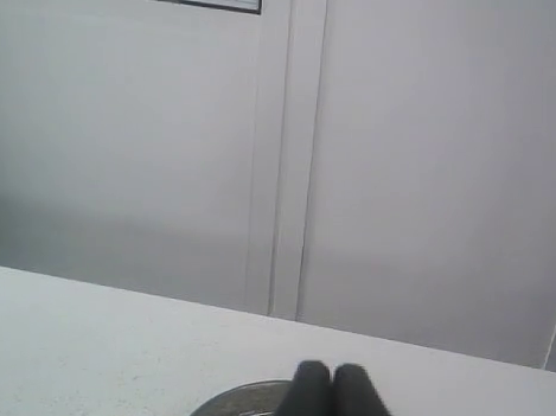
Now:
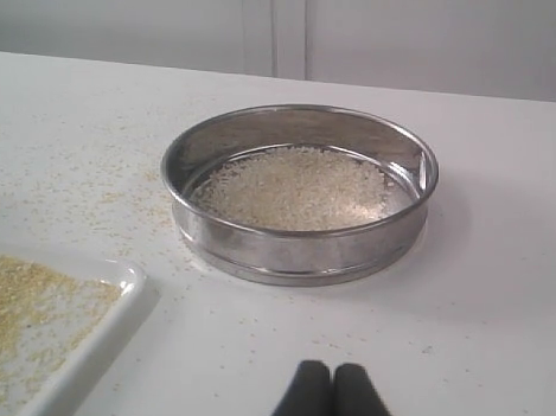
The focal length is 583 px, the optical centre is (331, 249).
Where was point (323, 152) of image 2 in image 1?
out of view
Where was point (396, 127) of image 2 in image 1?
hidden
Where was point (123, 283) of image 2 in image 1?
out of view
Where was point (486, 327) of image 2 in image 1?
out of view
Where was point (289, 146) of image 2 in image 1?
hidden
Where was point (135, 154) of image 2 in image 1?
[144, 412]
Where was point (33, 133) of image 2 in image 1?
[56, 381]
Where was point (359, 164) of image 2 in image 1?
out of view
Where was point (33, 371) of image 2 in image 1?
out of view
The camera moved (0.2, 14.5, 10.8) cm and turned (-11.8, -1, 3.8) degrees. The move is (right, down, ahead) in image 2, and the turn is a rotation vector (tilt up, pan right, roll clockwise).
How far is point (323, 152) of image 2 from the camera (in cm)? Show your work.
Same point in image 1: out of view, so can't triangulate
Depth ≈ 54.8 cm
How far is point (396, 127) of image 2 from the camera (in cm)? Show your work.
Same point in image 1: hidden, so can't triangulate
Depth ≈ 50.0 cm
